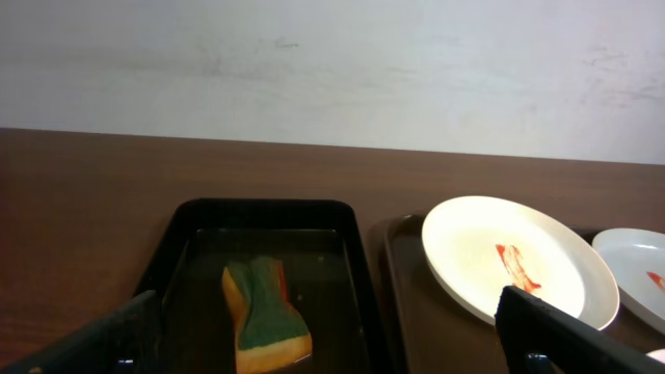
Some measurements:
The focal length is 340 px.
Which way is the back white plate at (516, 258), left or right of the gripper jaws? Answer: Right!
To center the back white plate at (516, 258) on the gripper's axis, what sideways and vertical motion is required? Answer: 0.202 metres right; 0.159 metres down.
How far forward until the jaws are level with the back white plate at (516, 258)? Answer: Roughly 0.227 metres.
